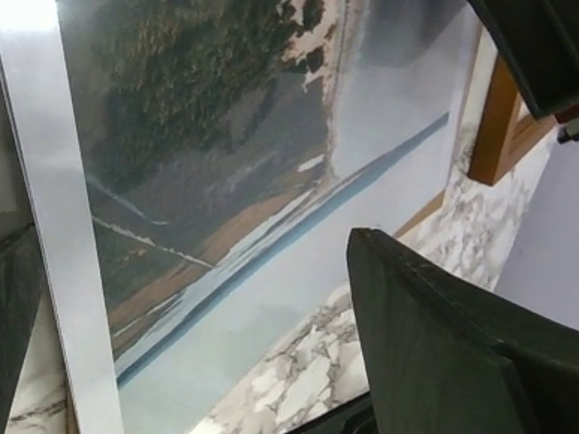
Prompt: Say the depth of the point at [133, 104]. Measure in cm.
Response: The depth is 15.7cm.

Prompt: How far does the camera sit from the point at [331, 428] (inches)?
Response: Its depth is about 17.6in.

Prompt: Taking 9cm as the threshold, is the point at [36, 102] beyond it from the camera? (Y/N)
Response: Y

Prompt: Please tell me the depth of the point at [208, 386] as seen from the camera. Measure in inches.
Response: I'd estimate 10.0in.

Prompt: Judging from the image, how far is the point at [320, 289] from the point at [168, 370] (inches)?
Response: Approximately 4.6in.

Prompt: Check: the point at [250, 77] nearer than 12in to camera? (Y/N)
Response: Y

